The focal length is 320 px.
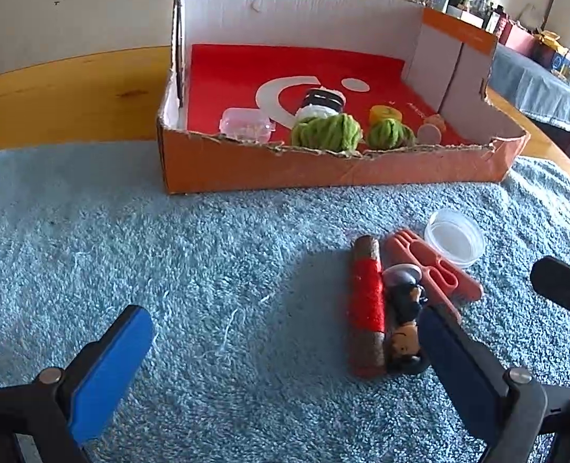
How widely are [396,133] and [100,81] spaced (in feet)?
1.021

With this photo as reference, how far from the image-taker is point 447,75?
287 millimetres

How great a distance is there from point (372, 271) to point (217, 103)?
0.197 meters

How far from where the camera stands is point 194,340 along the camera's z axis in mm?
128

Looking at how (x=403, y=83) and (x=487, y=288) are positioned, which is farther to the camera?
(x=403, y=83)

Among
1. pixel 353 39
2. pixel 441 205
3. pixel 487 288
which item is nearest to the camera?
pixel 487 288

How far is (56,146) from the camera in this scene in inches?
7.82

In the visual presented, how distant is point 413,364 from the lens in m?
0.121

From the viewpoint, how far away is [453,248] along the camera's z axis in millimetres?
178

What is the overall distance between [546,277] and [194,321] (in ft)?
0.524

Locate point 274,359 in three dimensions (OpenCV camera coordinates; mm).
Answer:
(-4, 54, 128)

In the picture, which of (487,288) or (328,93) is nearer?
(487,288)

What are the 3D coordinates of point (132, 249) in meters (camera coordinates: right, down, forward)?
(-0.079, 0.010, 0.153)

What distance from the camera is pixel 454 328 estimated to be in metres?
0.087

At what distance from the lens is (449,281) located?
155 mm

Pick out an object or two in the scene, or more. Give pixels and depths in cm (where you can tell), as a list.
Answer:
- round wooden table (48, 92): 26.8 cm
- blue towel (179, 271): 14.9 cm
- black-and-white roll (321, 103): 23.2 cm
- small figurine (405, 323): 13.2 cm
- small clear container (245, 124)
- orange cardboard box (337, 166): 17.9 cm

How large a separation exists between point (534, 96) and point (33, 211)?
1293 mm

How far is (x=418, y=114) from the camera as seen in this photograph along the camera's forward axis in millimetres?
300
